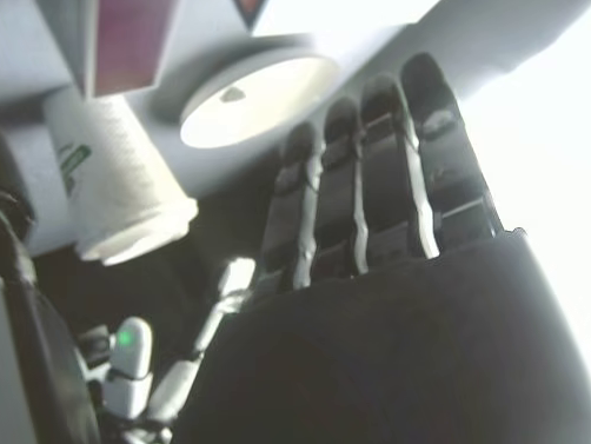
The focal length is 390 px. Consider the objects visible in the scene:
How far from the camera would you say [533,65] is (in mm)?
440

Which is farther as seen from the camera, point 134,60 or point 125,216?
point 125,216

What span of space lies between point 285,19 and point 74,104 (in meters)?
0.167

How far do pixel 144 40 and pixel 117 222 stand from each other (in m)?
0.136

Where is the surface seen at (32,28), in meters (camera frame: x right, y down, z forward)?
(-0.152, -0.112, 0.230)

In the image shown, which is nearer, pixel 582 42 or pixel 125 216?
pixel 125 216

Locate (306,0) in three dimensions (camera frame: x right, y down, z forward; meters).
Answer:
(0.007, -0.141, 0.245)

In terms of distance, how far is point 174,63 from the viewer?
0.329 metres

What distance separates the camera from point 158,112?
404 millimetres

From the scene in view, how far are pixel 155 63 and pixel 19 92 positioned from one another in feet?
0.497

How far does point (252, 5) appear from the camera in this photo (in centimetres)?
24.1

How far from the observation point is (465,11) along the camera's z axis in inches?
17.75

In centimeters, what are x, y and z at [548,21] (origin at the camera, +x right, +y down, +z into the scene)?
(28.1, -22.3, 41.0)

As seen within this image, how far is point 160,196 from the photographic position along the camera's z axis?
0.286 metres

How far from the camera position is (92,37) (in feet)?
0.519

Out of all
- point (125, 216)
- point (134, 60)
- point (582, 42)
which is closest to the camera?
point (134, 60)

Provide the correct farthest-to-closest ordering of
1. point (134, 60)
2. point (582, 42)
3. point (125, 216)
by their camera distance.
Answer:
point (582, 42) > point (125, 216) > point (134, 60)

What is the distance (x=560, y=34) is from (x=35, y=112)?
1.710 feet

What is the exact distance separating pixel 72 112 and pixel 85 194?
0.065 metres

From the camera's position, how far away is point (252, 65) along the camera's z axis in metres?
0.349

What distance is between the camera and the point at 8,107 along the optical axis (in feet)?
0.962
